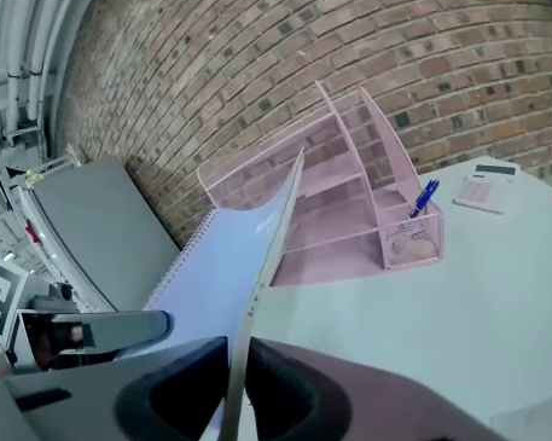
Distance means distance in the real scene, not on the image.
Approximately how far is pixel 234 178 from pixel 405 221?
258 millimetres

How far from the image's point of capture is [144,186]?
2.936 ft

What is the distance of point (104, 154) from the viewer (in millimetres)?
869

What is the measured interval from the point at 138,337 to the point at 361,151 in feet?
2.196

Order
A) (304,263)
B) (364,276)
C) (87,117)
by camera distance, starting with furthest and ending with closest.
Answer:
(87,117) → (304,263) → (364,276)

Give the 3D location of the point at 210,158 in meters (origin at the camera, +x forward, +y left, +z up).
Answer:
(0.716, 0.260, 0.262)

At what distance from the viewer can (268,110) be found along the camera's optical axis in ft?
1.908

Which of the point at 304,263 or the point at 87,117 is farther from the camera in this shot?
the point at 87,117

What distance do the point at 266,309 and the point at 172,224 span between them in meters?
0.887

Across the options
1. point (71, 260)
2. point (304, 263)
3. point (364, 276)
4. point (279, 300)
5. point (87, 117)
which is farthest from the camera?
point (87, 117)

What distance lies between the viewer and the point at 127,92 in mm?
644

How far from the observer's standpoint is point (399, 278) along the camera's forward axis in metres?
0.251

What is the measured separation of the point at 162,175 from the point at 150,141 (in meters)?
0.184

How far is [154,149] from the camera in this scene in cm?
76.5

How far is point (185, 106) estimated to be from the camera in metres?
0.637

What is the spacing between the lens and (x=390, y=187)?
529mm

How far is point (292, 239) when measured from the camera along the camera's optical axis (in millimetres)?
327

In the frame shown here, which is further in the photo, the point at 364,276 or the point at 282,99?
the point at 282,99

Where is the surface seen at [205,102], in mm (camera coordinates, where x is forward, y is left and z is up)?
(612, 243, 460)

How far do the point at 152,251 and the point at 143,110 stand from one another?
2.366 ft

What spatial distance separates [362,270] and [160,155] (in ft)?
3.097

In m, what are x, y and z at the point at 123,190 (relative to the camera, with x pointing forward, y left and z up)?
(0.760, 0.786, 0.190)

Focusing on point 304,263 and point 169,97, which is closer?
point 304,263
